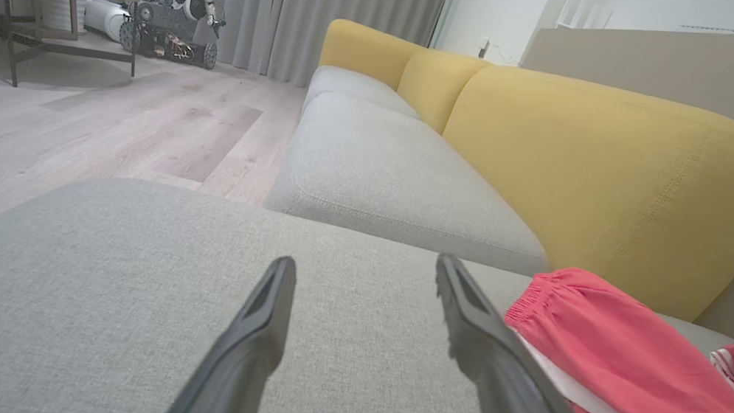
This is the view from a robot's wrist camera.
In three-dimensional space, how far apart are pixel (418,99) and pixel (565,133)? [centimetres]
132.4 centimetres
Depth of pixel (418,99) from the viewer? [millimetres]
2100 millimetres
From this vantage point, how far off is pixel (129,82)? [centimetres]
196.1 centimetres
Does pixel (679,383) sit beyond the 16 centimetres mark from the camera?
Yep
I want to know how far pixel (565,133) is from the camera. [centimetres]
85.9 centimetres
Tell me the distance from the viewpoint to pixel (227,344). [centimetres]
6.9 centimetres
